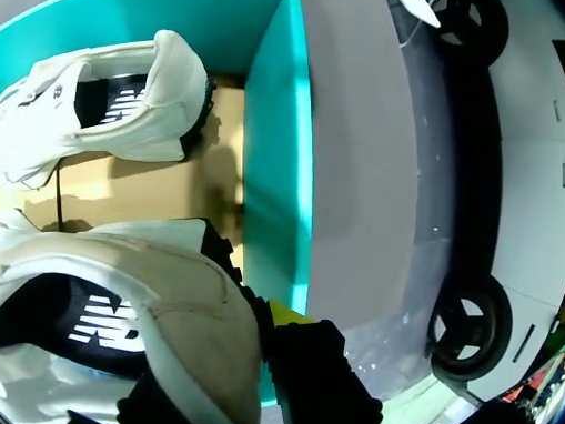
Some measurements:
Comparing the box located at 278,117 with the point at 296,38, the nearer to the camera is the point at 296,38.
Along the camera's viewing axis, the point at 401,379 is 1770 millimetres out.
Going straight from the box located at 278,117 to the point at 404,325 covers 2001 millimetres.
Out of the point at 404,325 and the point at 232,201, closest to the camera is the point at 232,201.
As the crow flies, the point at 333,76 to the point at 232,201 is 212 millimetres.
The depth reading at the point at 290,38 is 110 millimetres.
